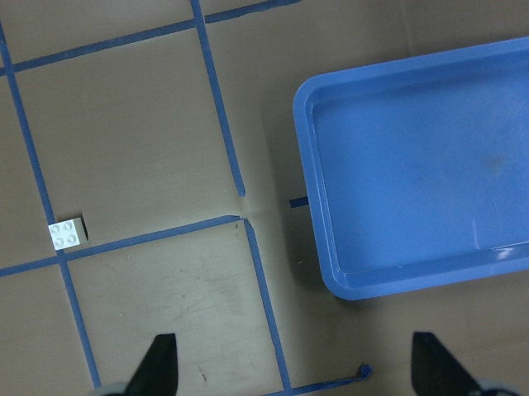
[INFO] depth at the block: 48 centimeters
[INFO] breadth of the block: 4 centimeters
